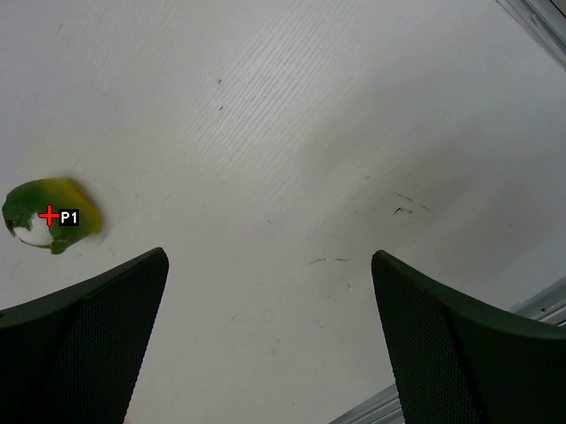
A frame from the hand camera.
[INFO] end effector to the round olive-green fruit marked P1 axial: 12.1 cm
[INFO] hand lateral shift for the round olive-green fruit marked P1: left: 21.4 cm
